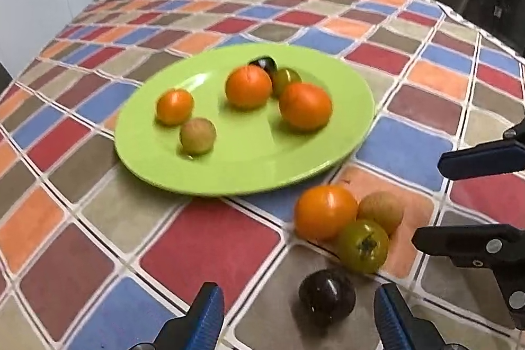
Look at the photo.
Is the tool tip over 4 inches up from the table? no
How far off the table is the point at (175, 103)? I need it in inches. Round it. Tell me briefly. It's 1 inch up.
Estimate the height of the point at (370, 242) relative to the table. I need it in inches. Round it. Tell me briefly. Its height is 1 inch.
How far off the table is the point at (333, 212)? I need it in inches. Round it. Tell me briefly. It's 1 inch up.
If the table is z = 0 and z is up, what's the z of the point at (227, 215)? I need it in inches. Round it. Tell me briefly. It's 0 inches up.
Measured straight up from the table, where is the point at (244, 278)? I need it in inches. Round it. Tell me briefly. It's 0 inches up.
